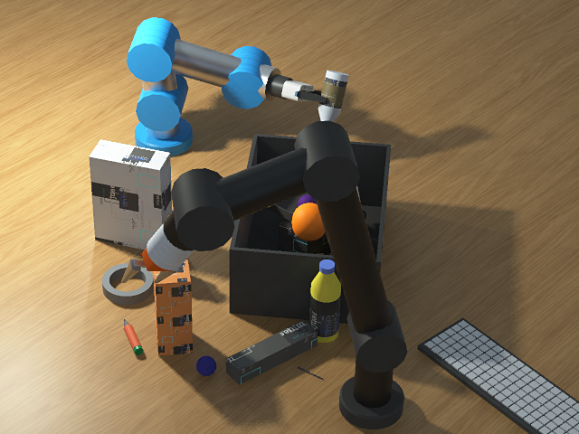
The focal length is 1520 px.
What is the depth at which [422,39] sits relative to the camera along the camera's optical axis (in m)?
3.968

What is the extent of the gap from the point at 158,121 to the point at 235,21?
0.634 metres

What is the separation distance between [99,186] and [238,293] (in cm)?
38.4

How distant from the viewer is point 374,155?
3.316m

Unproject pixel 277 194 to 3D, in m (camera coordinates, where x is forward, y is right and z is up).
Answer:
(2.486, -0.020, 0.036)

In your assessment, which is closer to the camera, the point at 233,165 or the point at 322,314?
the point at 322,314

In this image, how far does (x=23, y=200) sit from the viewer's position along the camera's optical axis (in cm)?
339.6

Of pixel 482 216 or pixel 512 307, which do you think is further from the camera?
pixel 482 216

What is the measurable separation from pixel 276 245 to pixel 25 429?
723mm

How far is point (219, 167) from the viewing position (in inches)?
138.13

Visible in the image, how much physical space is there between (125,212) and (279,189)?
80.7 centimetres

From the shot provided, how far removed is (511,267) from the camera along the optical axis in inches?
128.10

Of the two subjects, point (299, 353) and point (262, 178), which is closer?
point (262, 178)

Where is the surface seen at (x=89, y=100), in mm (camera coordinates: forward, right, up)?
(3710, -489, 283)

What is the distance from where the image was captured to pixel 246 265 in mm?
3033

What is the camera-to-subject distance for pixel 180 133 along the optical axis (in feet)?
11.652

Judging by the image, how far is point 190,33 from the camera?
3.966m
